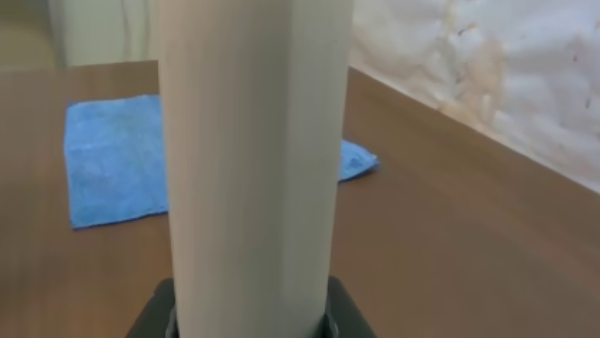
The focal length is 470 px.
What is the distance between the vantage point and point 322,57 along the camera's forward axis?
0.064m

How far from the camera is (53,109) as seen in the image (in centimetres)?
60.2

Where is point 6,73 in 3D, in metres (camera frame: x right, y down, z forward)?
(-0.489, -0.158, 0.720)

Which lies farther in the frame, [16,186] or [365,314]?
[16,186]

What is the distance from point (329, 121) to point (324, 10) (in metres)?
0.016

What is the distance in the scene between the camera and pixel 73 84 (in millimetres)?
687

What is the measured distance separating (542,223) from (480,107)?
0.709 feet

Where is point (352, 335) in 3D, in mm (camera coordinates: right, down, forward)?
(8, 27, 78)

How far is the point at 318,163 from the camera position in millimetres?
70

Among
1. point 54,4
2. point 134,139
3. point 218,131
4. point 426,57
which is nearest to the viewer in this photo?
point 218,131

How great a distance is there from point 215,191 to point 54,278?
1.043ft

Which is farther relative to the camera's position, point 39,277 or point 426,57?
point 426,57

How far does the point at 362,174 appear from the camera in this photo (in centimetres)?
50.2

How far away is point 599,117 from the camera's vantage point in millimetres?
497

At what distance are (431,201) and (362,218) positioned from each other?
77 mm

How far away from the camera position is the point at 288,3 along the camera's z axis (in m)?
0.057

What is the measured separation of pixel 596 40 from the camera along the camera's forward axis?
48.7 centimetres

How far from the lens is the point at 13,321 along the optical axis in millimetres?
289

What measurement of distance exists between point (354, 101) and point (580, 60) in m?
0.283

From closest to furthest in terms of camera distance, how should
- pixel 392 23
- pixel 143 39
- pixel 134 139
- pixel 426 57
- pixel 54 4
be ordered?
pixel 134 139
pixel 426 57
pixel 392 23
pixel 54 4
pixel 143 39

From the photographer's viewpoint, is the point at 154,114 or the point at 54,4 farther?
the point at 54,4

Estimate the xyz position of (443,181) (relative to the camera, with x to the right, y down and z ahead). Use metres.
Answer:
(0.146, 0.012, 0.500)

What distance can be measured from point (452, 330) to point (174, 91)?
1.016 ft
